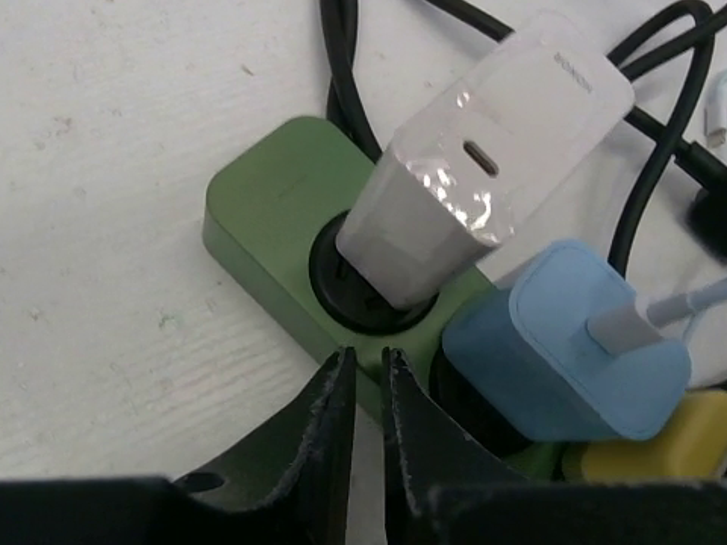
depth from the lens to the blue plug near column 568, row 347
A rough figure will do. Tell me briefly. 12 cm from the camera.
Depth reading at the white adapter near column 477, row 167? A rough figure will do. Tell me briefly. It's 11 cm away.
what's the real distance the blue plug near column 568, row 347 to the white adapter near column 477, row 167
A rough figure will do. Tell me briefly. It's about 4 cm.
